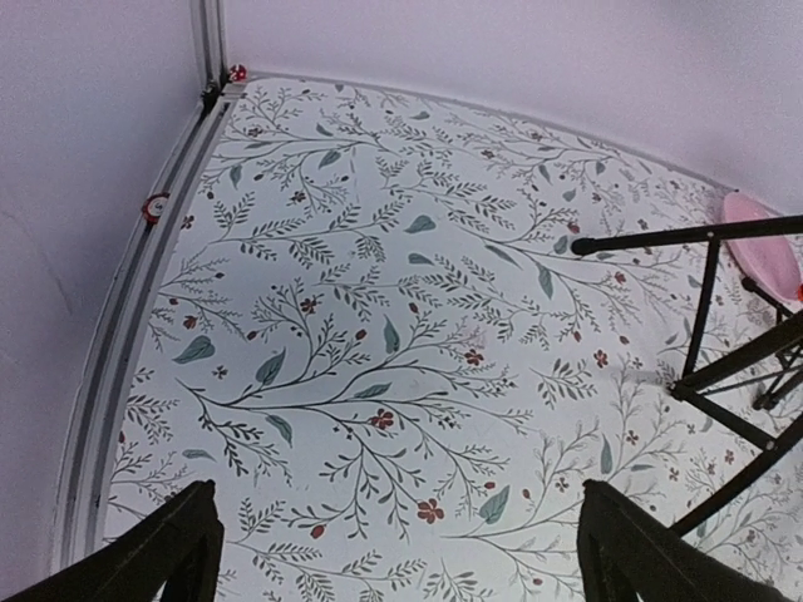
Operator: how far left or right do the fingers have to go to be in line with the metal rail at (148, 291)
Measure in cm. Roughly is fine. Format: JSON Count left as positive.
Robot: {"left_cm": 21}
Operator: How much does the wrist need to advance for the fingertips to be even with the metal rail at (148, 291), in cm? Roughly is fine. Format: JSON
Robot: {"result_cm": 23}
